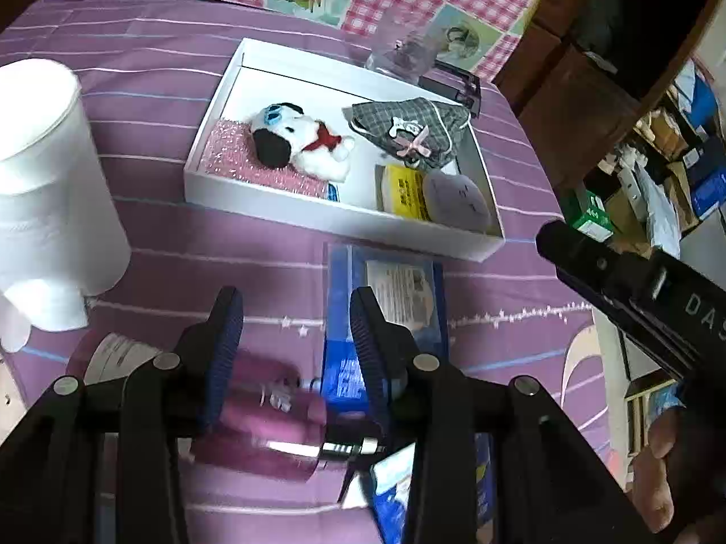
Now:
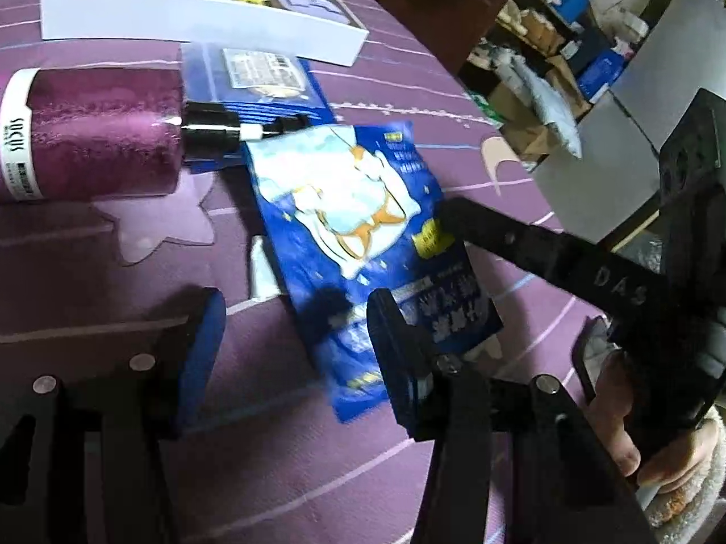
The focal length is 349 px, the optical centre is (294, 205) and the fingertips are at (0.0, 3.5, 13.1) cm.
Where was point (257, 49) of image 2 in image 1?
[399, 256]
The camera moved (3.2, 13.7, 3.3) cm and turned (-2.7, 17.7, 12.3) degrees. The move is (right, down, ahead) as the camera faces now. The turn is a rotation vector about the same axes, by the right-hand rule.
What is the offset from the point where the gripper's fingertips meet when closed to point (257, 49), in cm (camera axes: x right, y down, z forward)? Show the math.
In image 1: (399, 256)
Lens distortion: too large to triangulate
Estimated depth ≈ 25.9 cm
Right of the camera ≈ -3.0 cm
Down from the camera ≈ -12.6 cm
From the fingertips = (right, down, depth) - fingertips = (-3.0, -12.6, 25.9) - (0.0, 3.5, 13.1) = (-3.0, -16.1, 12.8) cm
If I closed now, would that point be between the fingertips? no
